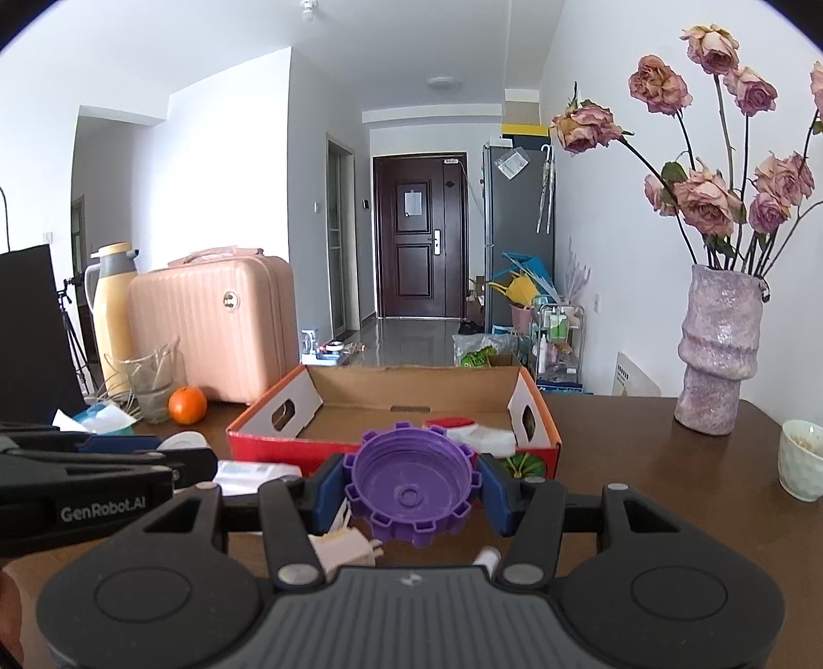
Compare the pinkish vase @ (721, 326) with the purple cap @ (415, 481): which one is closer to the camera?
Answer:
the purple cap
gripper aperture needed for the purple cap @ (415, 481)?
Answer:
1.7 in
